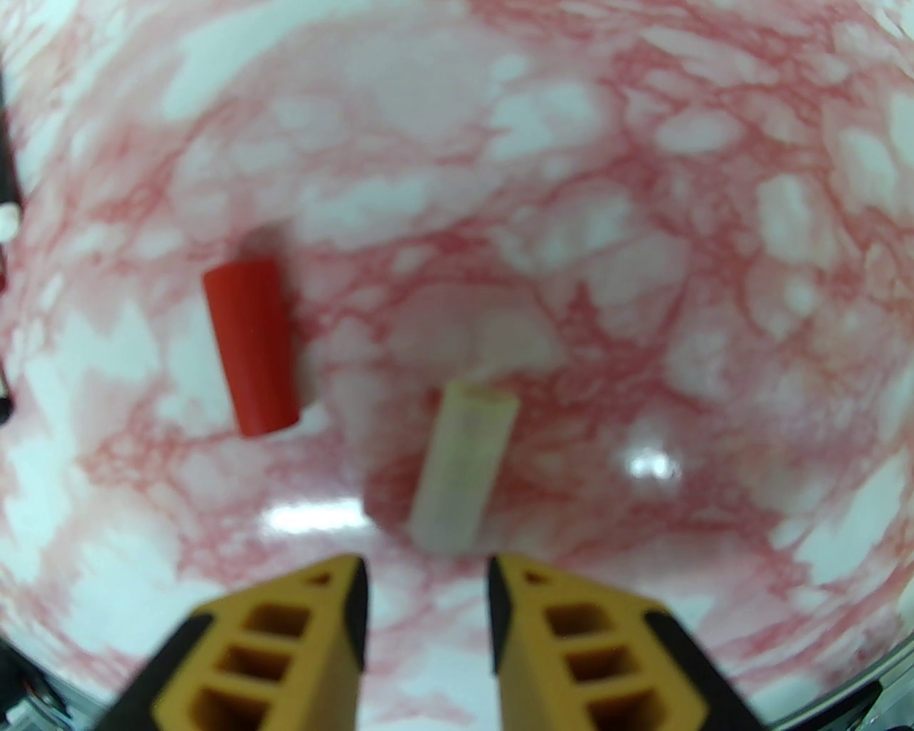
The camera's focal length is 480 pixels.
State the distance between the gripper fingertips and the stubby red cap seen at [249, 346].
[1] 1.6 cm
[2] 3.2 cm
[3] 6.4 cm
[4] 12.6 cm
[3] 6.4 cm
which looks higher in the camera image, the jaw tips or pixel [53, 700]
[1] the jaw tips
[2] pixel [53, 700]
[1] the jaw tips
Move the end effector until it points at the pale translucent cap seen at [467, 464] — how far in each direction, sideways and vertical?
0.6 cm right, 1.7 cm up
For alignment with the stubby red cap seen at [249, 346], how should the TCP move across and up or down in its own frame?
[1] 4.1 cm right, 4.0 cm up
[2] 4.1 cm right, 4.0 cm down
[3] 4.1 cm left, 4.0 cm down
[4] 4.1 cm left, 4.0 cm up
[4] 4.1 cm left, 4.0 cm up
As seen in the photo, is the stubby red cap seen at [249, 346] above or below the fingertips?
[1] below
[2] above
[2] above
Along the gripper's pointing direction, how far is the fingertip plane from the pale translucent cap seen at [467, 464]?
1.8 cm
